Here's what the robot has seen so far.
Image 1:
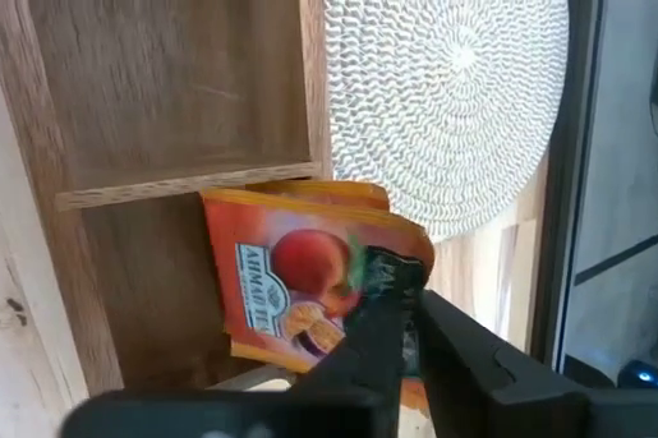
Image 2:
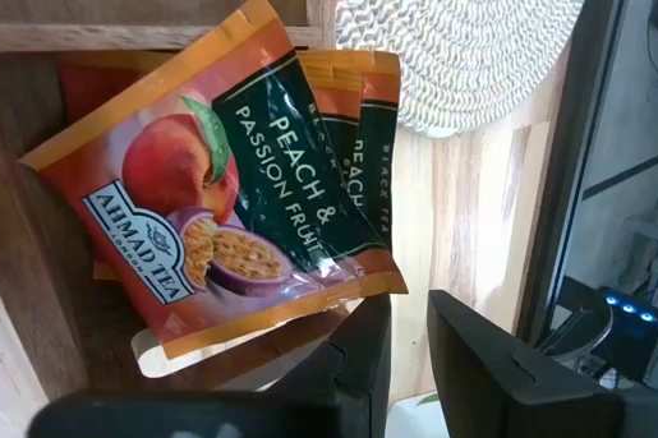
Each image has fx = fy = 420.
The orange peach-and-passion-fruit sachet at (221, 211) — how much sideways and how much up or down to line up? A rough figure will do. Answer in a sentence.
For a straight-on approach to the orange peach-and-passion-fruit sachet at (221, 211), shift the end effector 5 cm left and 3 cm up.
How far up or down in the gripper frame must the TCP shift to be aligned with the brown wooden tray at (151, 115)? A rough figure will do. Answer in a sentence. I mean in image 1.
Seen from the wrist camera, the brown wooden tray at (151, 115) sits off the gripper axis vertically, at 4 cm up.
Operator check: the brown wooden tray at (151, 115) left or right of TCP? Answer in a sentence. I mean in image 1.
The brown wooden tray at (151, 115) lies to the gripper's left.
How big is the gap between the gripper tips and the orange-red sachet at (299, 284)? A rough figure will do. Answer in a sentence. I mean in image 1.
The separation between the fingertips and the orange-red sachet at (299, 284) measures 3 cm.
